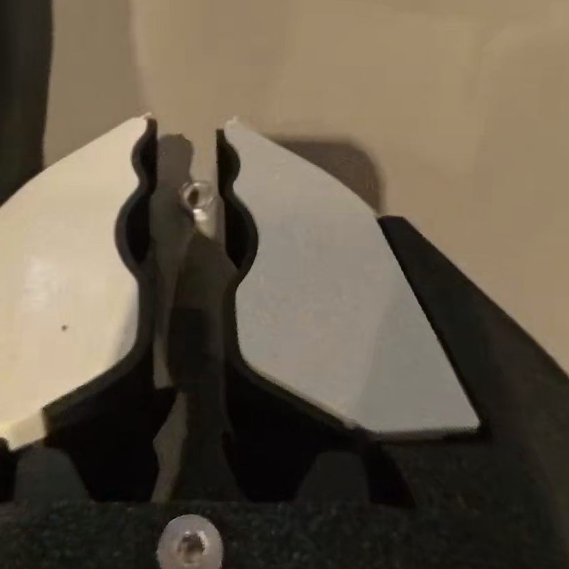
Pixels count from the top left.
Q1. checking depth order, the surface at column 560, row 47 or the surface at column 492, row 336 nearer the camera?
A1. The surface at column 492, row 336

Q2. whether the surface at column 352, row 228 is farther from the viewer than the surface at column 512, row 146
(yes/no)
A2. No

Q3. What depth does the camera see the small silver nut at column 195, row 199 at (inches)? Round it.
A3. 6 inches

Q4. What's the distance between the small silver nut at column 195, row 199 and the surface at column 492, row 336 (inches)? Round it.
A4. 4 inches

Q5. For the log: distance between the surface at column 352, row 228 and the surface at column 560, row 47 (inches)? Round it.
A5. 5 inches

